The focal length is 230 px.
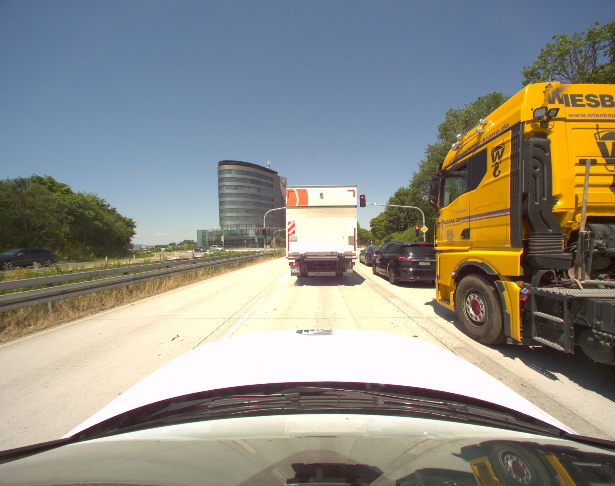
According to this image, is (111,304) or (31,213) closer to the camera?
(111,304)

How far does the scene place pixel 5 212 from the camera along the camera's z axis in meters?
20.3

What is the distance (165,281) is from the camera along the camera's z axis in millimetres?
8534

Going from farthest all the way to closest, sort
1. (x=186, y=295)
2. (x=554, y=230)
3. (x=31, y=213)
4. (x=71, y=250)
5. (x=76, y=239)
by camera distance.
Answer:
(x=76, y=239), (x=71, y=250), (x=31, y=213), (x=186, y=295), (x=554, y=230)

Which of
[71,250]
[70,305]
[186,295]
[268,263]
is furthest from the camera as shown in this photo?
[71,250]

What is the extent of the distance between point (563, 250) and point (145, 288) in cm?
1009

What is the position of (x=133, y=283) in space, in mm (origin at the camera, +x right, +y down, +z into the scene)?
(-5456, 1263, 7055)

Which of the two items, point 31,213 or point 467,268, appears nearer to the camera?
point 467,268

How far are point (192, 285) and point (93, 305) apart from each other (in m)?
3.45

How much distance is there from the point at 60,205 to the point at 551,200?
4075cm

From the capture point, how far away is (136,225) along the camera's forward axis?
203 feet

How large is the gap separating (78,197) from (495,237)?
130 ft

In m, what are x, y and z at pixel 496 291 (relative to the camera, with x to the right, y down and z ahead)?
(2.54, 0.67, 3.17)

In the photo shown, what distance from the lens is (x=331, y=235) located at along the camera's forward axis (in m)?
8.38

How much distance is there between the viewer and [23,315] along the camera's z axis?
4.61 m

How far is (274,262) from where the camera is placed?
19.8 metres

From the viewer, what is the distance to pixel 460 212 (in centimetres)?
404

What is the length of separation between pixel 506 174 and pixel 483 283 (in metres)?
1.55

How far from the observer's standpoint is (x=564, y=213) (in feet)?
9.67

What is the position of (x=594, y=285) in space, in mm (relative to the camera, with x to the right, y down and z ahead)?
(3682, 556, 2993)

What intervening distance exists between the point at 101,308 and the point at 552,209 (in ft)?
29.1

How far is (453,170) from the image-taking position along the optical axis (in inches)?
174
